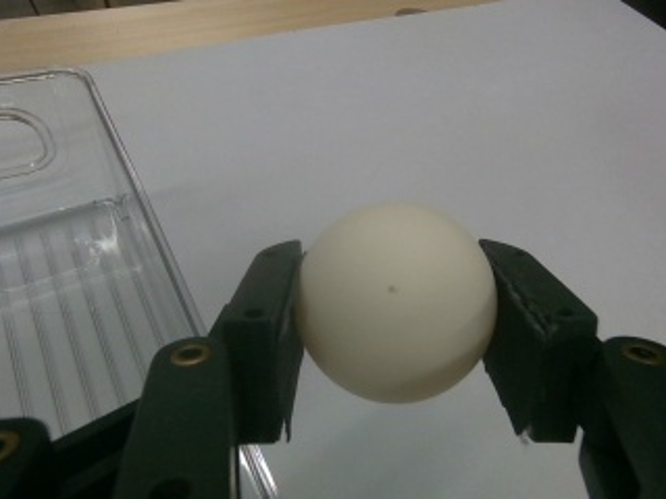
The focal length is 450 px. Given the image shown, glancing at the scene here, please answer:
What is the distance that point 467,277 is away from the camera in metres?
0.071

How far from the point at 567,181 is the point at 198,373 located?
300 millimetres

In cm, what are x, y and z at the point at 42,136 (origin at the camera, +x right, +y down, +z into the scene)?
(-12.1, -4.8, 19.1)

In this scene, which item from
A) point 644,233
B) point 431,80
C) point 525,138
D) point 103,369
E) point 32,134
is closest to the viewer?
point 103,369

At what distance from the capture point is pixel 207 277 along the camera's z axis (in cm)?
21.5

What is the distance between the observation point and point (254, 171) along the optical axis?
259mm

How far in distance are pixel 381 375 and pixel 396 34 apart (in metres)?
0.364

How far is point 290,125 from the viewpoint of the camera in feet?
0.939

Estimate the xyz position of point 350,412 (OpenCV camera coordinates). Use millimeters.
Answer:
(8, 68, 188)

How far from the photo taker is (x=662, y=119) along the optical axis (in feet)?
1.189

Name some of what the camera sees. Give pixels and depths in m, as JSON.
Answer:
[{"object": "bin", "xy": [17, 258], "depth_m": 0.206}, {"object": "white ball", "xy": [394, 302], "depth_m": 0.067}]

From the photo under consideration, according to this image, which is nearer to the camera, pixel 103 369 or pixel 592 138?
pixel 103 369

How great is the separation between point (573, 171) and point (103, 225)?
0.292 meters

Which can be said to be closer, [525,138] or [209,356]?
[209,356]

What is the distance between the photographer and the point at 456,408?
196mm

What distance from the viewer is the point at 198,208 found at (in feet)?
0.780

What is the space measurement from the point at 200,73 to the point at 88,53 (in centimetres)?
9.8

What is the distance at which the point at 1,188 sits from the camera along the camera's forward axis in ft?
0.662
